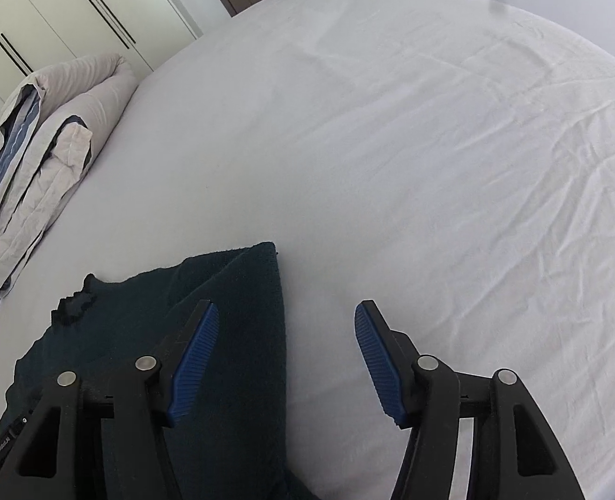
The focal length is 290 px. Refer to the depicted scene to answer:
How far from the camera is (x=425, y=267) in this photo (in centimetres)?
14.2

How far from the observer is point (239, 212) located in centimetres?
22.2

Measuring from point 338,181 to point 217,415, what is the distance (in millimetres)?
163

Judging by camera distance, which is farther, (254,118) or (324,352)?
(254,118)

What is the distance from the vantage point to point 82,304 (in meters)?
0.25

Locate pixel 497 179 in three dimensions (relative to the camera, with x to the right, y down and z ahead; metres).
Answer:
(0.114, -0.040, 0.145)

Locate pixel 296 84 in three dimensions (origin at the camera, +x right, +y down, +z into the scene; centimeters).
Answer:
(-1.0, -18.8, 29.5)

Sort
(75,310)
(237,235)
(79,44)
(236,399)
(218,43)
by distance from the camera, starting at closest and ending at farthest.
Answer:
(236,399) < (237,235) < (75,310) < (218,43) < (79,44)

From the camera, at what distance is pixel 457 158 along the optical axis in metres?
0.16

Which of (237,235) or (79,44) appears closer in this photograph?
(237,235)

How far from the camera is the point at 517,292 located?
11.4 cm

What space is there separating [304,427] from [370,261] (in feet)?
0.31

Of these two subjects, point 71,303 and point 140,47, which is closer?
point 71,303

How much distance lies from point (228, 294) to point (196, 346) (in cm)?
7.1

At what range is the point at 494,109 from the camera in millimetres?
166

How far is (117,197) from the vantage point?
359 mm

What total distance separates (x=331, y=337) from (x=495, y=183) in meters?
0.13

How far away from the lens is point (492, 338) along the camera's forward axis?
0.11 metres

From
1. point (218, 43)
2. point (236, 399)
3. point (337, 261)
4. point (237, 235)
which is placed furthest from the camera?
point (218, 43)

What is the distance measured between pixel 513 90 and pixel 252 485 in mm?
314

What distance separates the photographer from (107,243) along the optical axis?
0.996 feet

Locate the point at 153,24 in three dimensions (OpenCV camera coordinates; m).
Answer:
(-0.952, -1.419, 1.247)

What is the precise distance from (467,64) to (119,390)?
32.0 centimetres
